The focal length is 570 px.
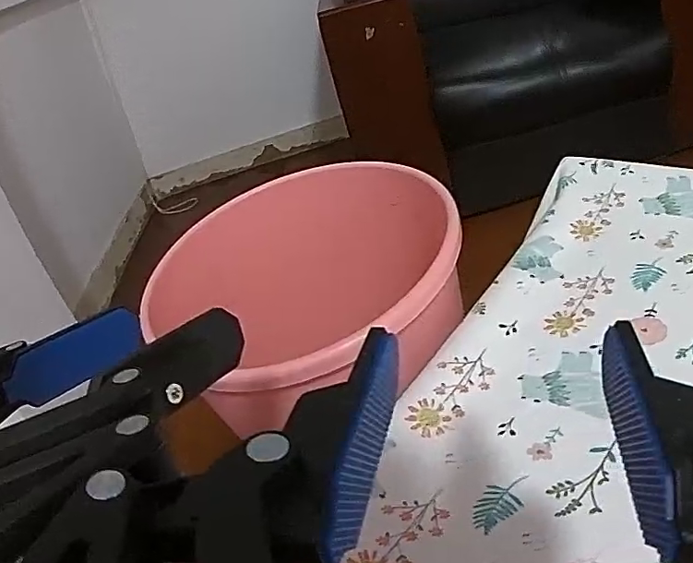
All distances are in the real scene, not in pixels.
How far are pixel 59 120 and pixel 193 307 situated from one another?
132.4 cm

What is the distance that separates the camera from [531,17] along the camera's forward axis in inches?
50.77

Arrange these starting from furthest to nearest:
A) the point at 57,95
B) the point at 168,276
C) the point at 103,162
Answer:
the point at 103,162
the point at 57,95
the point at 168,276

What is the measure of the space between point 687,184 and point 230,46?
66.24 inches

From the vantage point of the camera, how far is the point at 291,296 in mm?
494

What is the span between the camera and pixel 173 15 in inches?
65.21

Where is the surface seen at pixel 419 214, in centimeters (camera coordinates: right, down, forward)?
(5.3, -4.9, 41.1)

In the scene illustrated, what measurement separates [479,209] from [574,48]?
42.1 centimetres

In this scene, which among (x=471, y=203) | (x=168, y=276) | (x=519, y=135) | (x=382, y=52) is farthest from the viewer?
(x=471, y=203)

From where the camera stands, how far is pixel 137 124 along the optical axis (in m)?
1.87

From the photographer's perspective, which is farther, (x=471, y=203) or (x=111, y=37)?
(x=111, y=37)

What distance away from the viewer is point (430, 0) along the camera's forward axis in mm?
1355

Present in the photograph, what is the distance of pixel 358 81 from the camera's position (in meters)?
1.07

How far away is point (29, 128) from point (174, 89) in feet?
2.06

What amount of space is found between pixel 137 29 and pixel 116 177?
0.48 meters

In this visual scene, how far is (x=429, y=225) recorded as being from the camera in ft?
1.30

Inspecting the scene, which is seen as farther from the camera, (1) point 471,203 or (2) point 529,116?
(1) point 471,203

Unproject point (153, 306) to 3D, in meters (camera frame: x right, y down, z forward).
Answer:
(-0.134, 0.021, 0.379)

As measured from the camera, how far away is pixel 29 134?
4.240 ft

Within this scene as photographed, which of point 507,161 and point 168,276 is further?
point 507,161

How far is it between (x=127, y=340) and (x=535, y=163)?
44.86 inches

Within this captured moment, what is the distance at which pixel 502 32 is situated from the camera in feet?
4.08

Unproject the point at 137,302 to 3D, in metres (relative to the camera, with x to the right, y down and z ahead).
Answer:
(-0.568, 0.071, 1.469)
